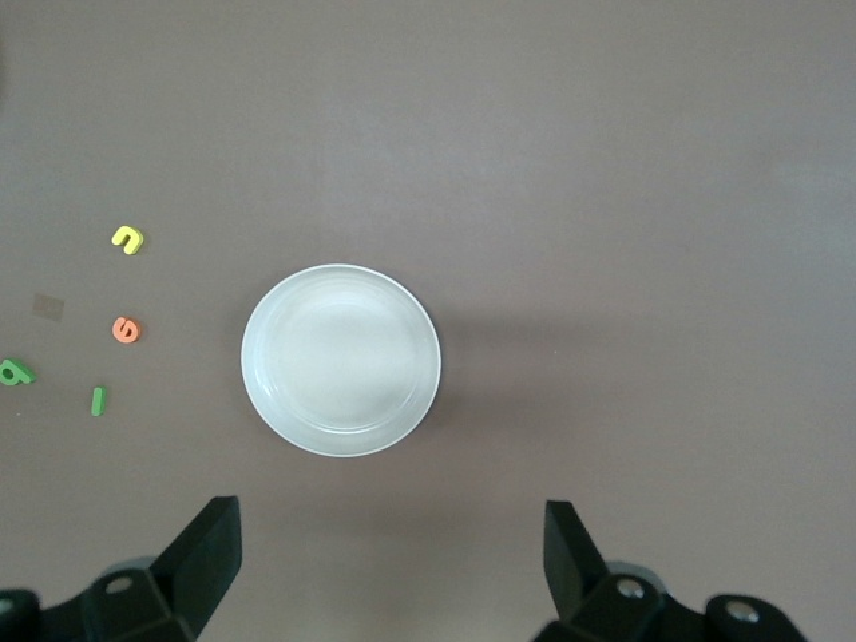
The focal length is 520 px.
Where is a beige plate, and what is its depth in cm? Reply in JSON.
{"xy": [341, 361], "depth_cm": 53.7}
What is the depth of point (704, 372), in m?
0.547
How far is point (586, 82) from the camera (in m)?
0.498
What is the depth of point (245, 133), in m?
0.504
